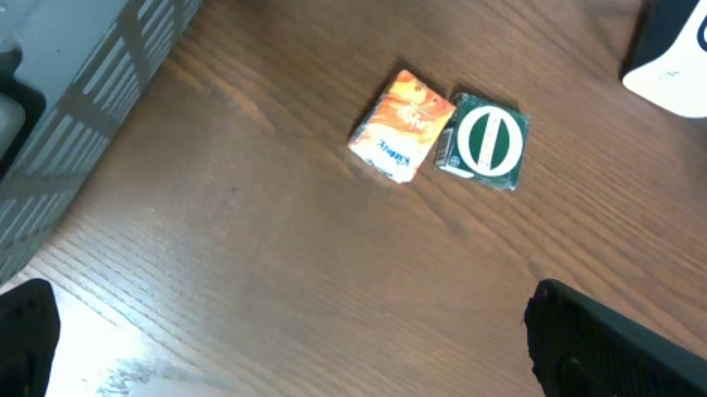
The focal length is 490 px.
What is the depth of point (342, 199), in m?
0.388
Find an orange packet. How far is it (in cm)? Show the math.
Pixel: (402, 126)
Endpoints: (375, 166), (429, 91)
Size in the image = sqrt((429 - 375)**2 + (166 - 91)**2) = 92 px
Physical size ~ 7.3 cm
Depth = focal length * physical size / size in the image = 490 * 7.3 / 92 = 38.9 cm
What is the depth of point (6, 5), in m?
0.361
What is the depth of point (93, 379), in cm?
34.2
